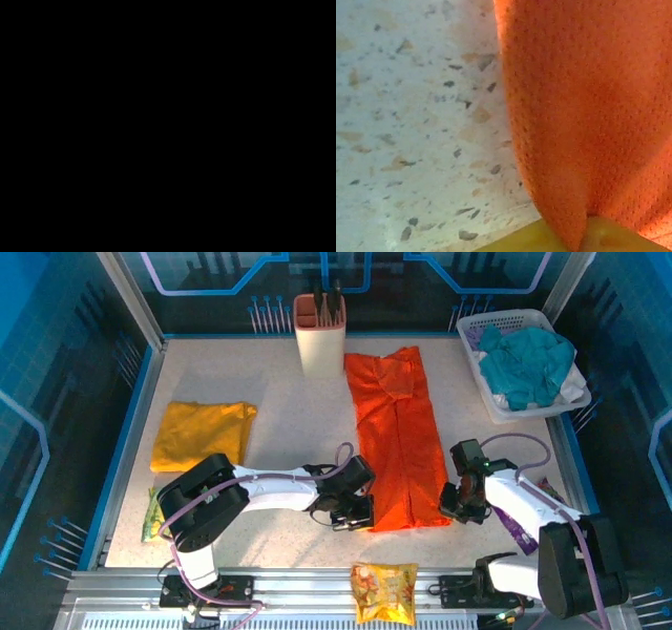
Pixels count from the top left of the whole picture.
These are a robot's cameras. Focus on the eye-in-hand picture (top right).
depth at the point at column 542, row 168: 0.077 metres.
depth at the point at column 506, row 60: 0.064 metres.
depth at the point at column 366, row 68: 0.058 metres.
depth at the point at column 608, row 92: 0.075 metres.
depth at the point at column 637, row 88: 0.077 metres.
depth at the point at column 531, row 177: 0.077 metres.
